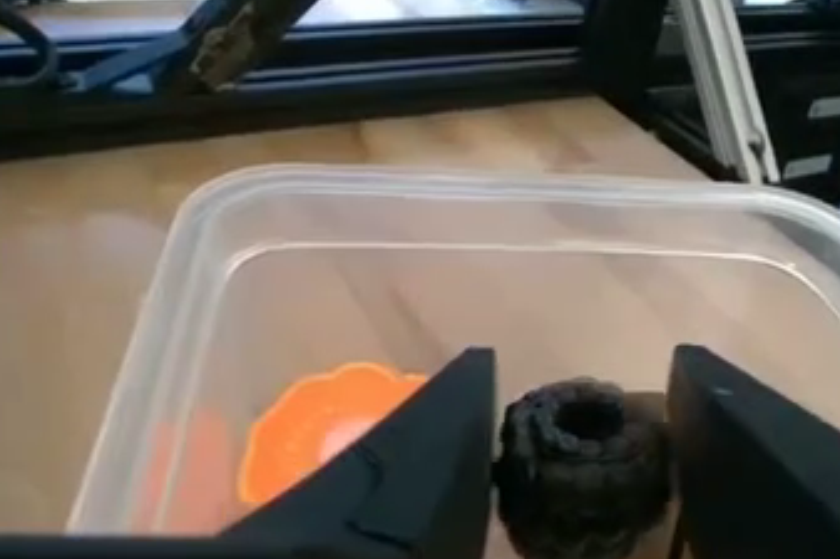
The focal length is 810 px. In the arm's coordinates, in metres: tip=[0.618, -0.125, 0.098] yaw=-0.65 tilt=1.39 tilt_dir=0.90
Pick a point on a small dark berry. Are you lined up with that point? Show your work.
Small dark berry: pixel (577, 478)
Spot straight below the gripper: (586, 382)
Error right in the image: about -0.002 m
Error up in the image: about -0.018 m
Image right, in the arm's axes = (cos(yaw), sin(yaw)) = (cos(-0.65), sin(-0.65)) = (0.796, -0.605)
Image up, in the arm's axes = (-sin(yaw), cos(yaw)) = (0.605, 0.796)
Move = error right * image right + error up * image up = -0.002 * (0.796, -0.605) + (-0.018) * (0.605, 0.796) = (-0.012, -0.013) m
New position = tip + move = (0.618, -0.125) + (-0.012, -0.013) = (0.606, -0.138) m
Distance to move = sqrt((-0.012)^2 + (-0.013)^2) = 0.018 m
Lined up (within 0.02 m)? 0.018 < 0.02, so yes
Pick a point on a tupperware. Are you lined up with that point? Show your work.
Tupperware: pixel (207, 284)
Spot straight below the gripper: (586, 382)
Error right in the image: about -0.069 m
Error up in the image: about 0.051 m
Image right, in the arm's axes = (cos(yaw), sin(yaw)) = (cos(-0.65), sin(-0.65)) = (0.796, -0.605)
Image up, in the arm's axes = (-sin(yaw), cos(yaw)) = (0.605, 0.796)
Move = error right * image right + error up * image up = -0.069 * (0.796, -0.605) + 0.051 * (0.605, 0.796) = (-0.024, 0.082) m
New position = tip + move = (0.618, -0.125) + (-0.024, 0.082) = (0.594, -0.043) m
Distance to move = sqrt((-0.024)^2 + 0.082^2) = 0.085 m
Lined up (within 0.02 m)? 0.085 >= 0.02, so no
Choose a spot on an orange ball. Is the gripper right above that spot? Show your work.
Orange ball: pixel (331, 426)
Spot straight below the gripper: (586, 382)
Error right in the image: about -0.044 m
Error up in the image: about 0.052 m (as if seen from straight overhead; perspective puts the point's pixel below the landing spot)
Image right, in the arm's axes = (cos(yaw), sin(yaw)) = (cos(-0.65), sin(-0.65)) = (0.796, -0.605)
Image up, in the arm's axes = (-sin(yaw), cos(yaw)) = (0.605, 0.796)
Move = error right * image right + error up * image up = -0.044 * (0.796, -0.605) + 0.052 * (0.605, 0.796) = (-0.004, 0.068) m
New position = tip + move = (0.618, -0.125) + (-0.004, 0.068) = (0.614, -0.057) m
Distance to move = sqrt((-0.004)^2 + 0.068^2) = 0.068 m
Lined up (within 0.02 m)? 0.068 >= 0.02, so no
